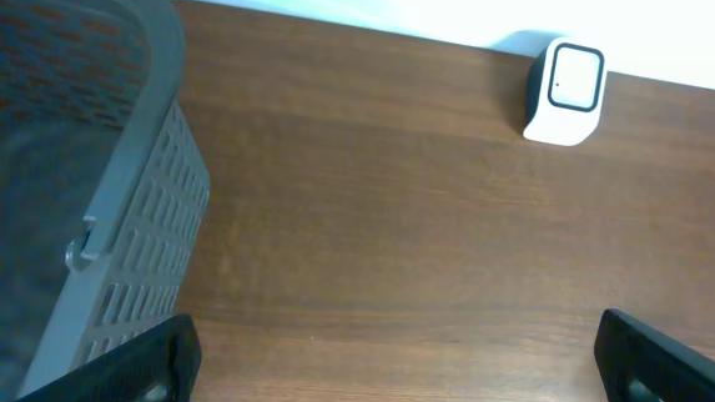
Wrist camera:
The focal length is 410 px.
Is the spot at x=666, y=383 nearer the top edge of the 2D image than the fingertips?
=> no
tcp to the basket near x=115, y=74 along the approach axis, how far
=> 12 inches
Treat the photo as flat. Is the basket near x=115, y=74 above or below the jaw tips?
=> above
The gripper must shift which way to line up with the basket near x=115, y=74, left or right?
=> left
